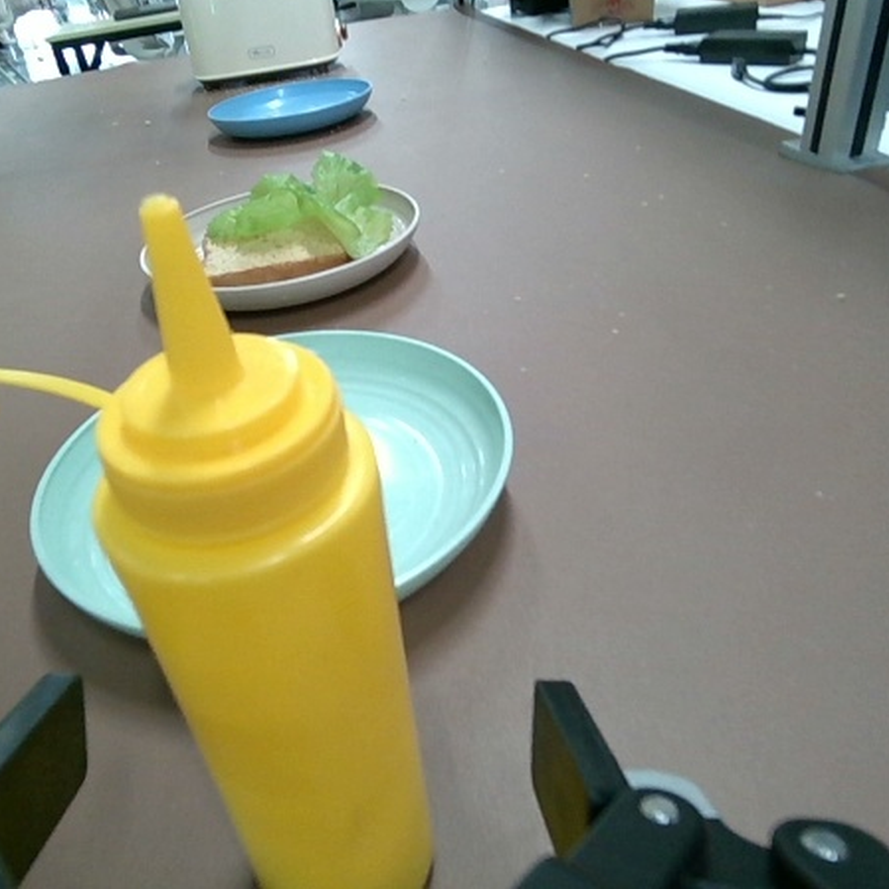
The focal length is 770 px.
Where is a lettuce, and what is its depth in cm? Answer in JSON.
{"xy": [337, 197], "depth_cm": 54.7}
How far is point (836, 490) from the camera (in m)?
0.29
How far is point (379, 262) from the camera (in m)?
0.49
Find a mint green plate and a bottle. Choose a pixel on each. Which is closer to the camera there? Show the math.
Mint green plate: pixel (434, 418), depth ≈ 34.9 cm
Bottle: pixel (236, 503), depth ≈ 10.3 cm
Comparison: 10.3 < 34.9
Answer: bottle
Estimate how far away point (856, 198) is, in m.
0.52
